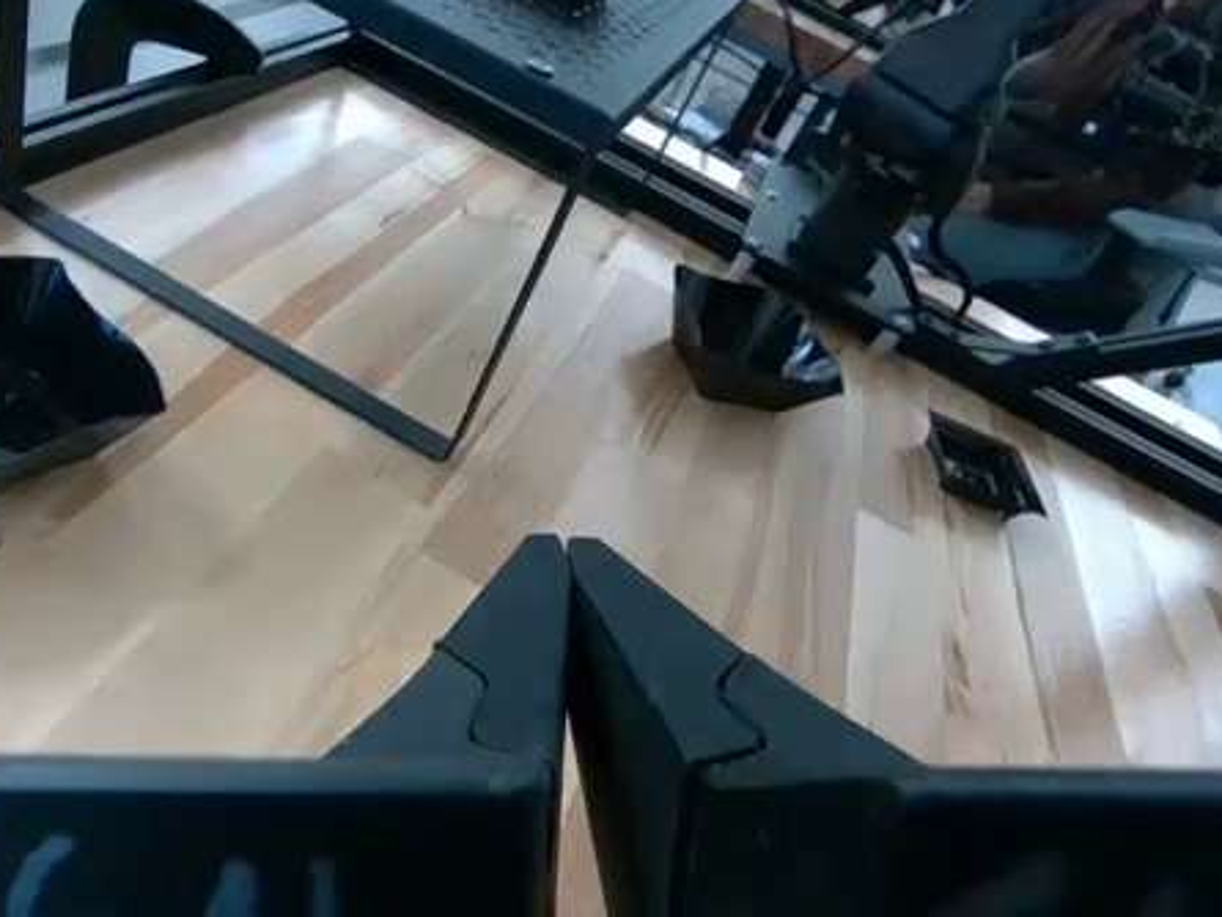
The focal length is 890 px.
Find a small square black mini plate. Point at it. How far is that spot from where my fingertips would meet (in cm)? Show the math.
Where the fingertips would meet: at (577, 586), depth ≈ 11.0 cm
Small square black mini plate: at (978, 465), depth ≈ 50.5 cm
Ahead = object depth - fingertip depth = 50.5 - 11.0 = 39.5 cm
Right of the fingertips ≈ 26.6 cm
Down from the fingertips ≈ 0.1 cm
Distance = √(ahead² + right² + down²) = √(39.5² + 26.6² + 0.1²) = 47.6 cm
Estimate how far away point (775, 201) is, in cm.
64.9
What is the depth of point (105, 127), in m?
0.43
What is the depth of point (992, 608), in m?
0.43
